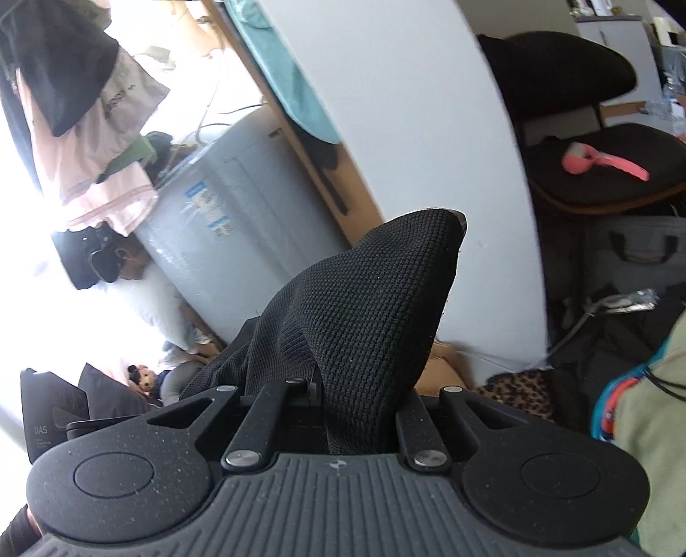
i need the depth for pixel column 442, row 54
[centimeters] That's 30.6cm.
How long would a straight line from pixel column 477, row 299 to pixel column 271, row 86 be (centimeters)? Looks like 70.6cm.
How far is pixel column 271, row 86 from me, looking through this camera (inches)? The camera is 26.9in from pixel column 271, row 86.
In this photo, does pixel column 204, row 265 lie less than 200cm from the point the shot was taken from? yes
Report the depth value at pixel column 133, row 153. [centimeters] 60.1cm, roughly.
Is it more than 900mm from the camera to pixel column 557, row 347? no
